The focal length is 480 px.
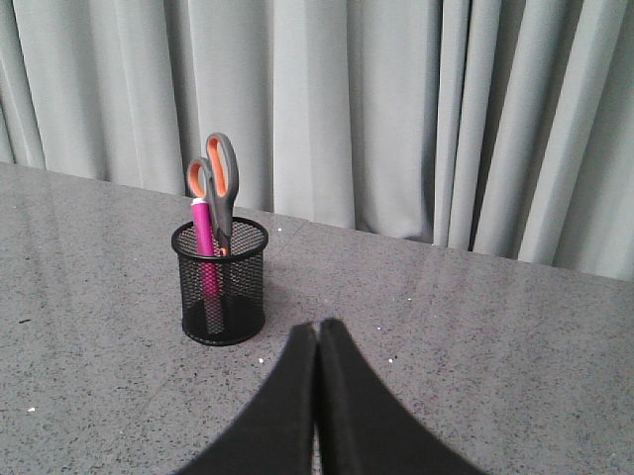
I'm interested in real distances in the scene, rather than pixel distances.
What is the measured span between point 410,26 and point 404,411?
0.617m

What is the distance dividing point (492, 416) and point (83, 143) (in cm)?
71.2

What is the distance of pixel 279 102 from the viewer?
0.678 metres

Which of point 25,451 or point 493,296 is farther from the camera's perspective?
point 493,296

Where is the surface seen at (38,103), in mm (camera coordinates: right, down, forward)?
(-448, -196, 776)

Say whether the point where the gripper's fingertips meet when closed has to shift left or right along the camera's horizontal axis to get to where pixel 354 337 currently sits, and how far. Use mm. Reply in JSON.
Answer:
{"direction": "right", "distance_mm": 33}

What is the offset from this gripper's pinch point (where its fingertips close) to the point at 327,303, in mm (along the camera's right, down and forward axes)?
(7, 53, 420)

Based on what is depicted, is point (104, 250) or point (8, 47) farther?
point (8, 47)

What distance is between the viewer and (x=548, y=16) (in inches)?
22.29

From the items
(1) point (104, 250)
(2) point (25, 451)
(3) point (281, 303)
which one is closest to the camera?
(2) point (25, 451)

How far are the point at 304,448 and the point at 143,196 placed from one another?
0.754 meters

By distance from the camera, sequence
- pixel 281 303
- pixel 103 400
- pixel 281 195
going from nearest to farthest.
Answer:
1. pixel 103 400
2. pixel 281 303
3. pixel 281 195

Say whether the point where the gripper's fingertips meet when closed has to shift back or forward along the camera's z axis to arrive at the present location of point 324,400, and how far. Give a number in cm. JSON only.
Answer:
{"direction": "back", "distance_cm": 2.9}

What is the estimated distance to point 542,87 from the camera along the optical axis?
604mm

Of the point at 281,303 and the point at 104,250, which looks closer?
the point at 281,303

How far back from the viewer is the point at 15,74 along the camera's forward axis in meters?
0.762

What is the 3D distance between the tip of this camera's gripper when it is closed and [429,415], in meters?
0.322

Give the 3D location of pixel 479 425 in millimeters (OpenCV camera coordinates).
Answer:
(129, 160, 395)

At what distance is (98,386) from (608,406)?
1.422 ft

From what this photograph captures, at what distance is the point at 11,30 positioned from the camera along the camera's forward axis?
73.7cm

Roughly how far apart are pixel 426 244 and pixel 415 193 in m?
0.079

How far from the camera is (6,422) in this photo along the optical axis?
0.367 m

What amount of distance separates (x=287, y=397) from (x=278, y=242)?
22.67 inches

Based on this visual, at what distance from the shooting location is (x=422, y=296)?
560mm

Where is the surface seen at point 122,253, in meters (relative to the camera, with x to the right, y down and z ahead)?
(-0.245, 0.033, 0.603)

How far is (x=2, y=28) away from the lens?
28.77 inches

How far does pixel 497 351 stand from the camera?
47.9cm
